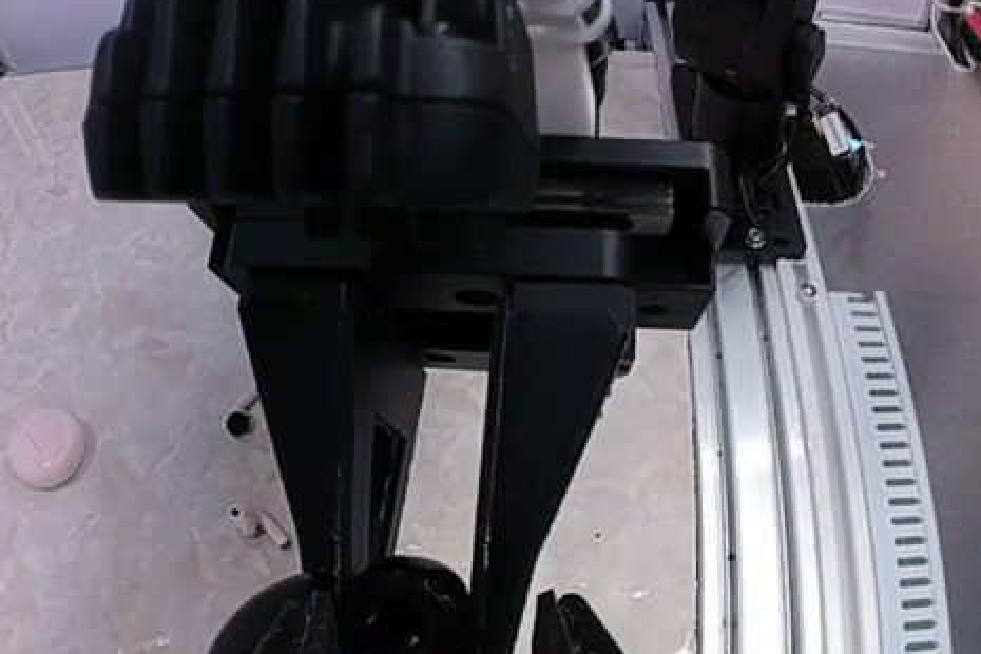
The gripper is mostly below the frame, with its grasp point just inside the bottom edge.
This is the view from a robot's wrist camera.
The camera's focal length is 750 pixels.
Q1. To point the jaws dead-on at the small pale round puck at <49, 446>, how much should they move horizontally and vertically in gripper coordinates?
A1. The alignment correction needed for the small pale round puck at <49, 446> in the gripper's own frame is 211 millimeters left and 173 millimeters down.

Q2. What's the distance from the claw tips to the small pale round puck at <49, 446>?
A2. The fingertips are 357 millimeters from the small pale round puck at <49, 446>.

